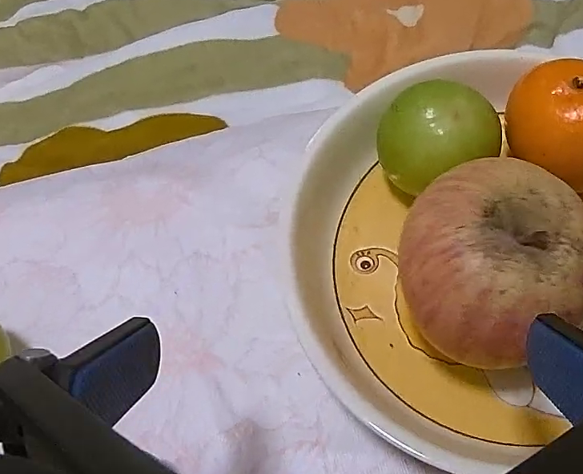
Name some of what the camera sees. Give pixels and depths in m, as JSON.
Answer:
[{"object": "apple", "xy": [502, 261], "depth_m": 0.173}]

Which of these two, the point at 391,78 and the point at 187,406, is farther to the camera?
the point at 391,78

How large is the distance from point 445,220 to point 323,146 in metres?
0.086

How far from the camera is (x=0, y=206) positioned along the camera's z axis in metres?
0.313

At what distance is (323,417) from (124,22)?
600 mm

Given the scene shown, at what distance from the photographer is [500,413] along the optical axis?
0.208m

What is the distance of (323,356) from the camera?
0.665ft

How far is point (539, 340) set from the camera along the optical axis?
0.132m

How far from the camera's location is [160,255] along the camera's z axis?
0.277m

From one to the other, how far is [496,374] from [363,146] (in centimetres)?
11.8

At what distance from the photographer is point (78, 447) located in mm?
75

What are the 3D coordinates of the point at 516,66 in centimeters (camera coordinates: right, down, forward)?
(11.0, -8.2, 26.9)

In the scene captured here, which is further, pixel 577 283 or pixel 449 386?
pixel 449 386

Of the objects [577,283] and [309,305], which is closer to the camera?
[577,283]

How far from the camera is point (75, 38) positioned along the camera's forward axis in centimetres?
67.8

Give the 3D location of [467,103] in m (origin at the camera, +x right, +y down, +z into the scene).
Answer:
(0.072, -0.054, 0.234)

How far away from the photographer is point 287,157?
11.79 inches

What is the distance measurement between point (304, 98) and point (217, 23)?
0.527 ft
